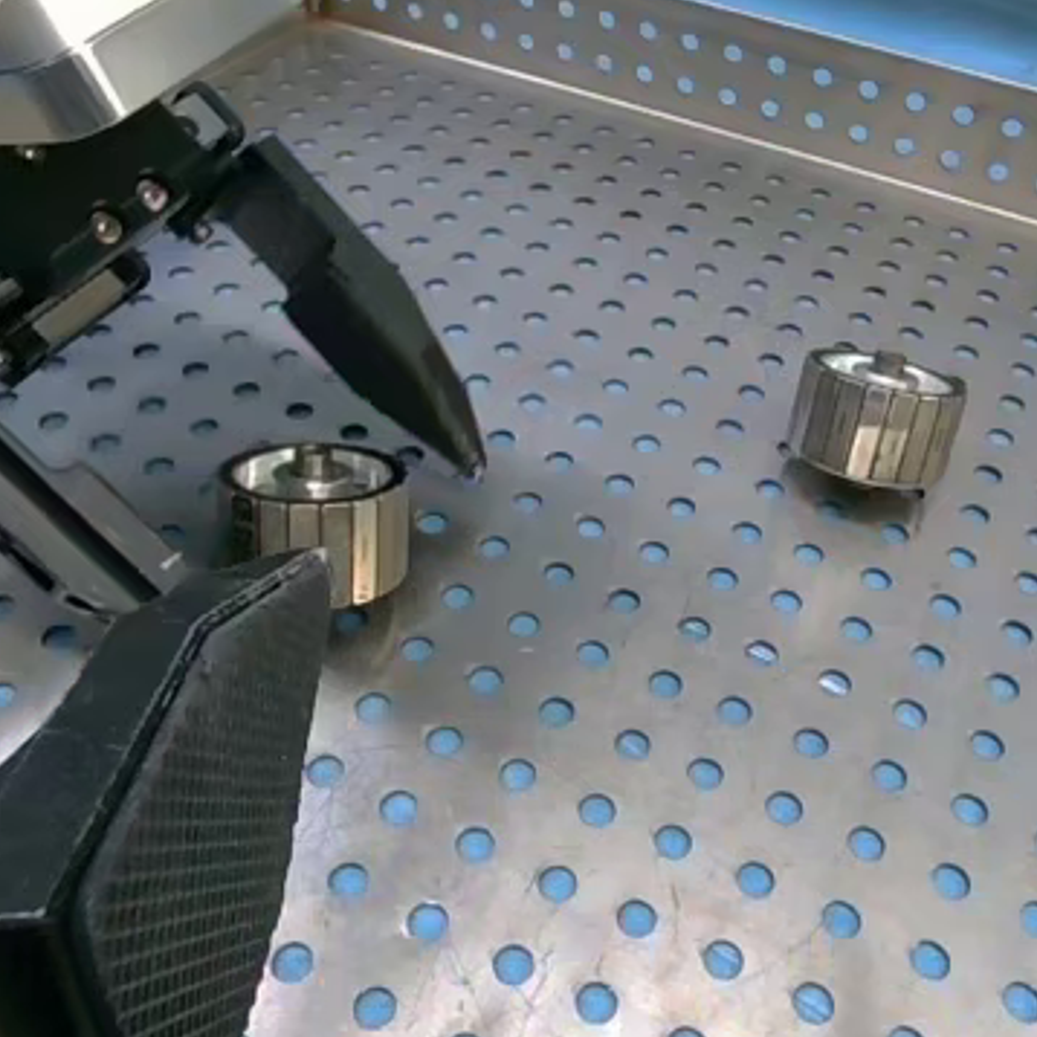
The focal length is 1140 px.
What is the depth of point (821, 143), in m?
0.369
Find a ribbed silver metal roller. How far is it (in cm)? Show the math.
Position in the image: (876, 418)
Endpoints: (798, 392), (952, 443)
Size in pixels = √((952 - 798)² + (443 - 392)²) = 162 px
True size ≈ 3.5 cm
Distance from the camera = focal length × true size / size in pixels = 1140 × 3.5 / 162 = 24.6 cm
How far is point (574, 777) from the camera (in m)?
0.198
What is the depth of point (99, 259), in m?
0.181
